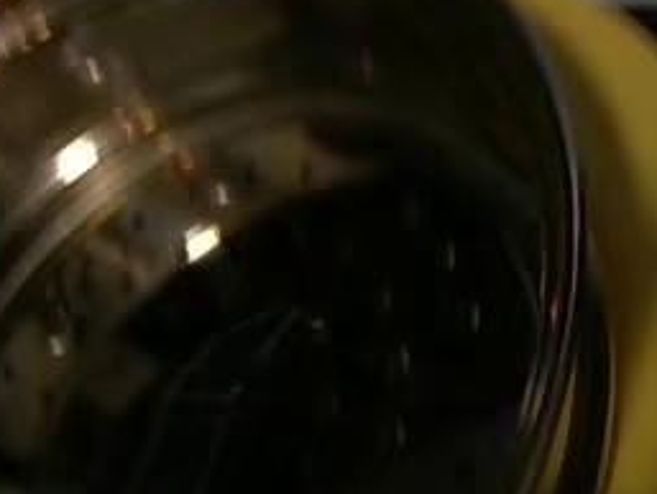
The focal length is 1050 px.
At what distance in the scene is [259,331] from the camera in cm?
15.1

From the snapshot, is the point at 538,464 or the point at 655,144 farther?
the point at 655,144

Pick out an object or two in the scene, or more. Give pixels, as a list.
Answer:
- perforated bowl (141,413)

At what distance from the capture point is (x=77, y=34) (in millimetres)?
188

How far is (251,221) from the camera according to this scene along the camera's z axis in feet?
0.61

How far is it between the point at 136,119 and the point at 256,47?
0.03 metres

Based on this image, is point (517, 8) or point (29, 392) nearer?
point (517, 8)

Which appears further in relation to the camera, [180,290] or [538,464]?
[180,290]

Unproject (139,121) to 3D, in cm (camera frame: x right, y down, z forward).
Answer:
(-3.3, -2.3, 19.3)

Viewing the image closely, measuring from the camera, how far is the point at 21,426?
19.0 cm

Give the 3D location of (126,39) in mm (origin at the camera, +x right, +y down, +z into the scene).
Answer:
(-34, -36, 187)

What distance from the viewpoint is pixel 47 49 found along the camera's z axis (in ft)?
0.62

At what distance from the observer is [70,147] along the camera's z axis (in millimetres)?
196

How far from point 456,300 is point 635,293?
0.106 feet

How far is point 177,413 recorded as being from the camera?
0.09 meters

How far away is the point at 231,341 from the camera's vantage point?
0.14 meters

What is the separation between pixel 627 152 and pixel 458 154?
0.04 m

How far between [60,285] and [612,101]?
10.4 cm
